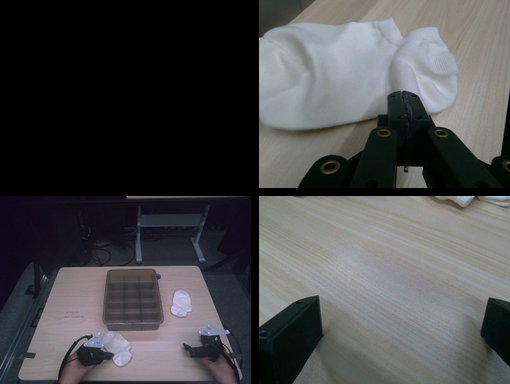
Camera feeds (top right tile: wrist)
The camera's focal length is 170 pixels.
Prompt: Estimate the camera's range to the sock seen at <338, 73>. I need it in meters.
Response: 0.103 meters

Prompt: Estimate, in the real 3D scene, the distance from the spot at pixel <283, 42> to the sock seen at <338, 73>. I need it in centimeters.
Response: 3.9 centimeters

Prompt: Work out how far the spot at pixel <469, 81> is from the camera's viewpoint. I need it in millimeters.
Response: 144 millimeters

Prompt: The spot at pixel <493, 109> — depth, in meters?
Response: 0.134 meters

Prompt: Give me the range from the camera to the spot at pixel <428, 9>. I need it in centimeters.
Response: 17.5 centimeters

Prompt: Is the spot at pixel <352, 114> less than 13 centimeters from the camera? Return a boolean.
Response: true

